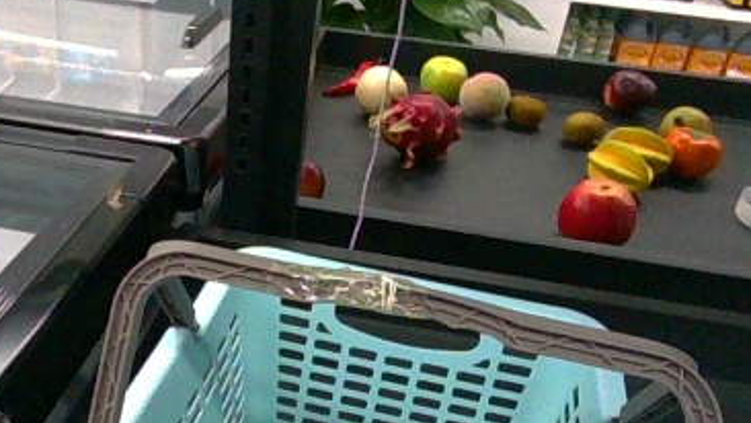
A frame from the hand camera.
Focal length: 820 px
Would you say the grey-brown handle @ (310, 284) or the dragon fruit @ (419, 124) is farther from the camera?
The dragon fruit
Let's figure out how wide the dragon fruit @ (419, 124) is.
Approximately 10.5 centimeters
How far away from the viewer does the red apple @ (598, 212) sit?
Approximately 105.5 centimeters
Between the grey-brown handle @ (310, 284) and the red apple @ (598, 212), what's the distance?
Approximately 79.1 centimeters
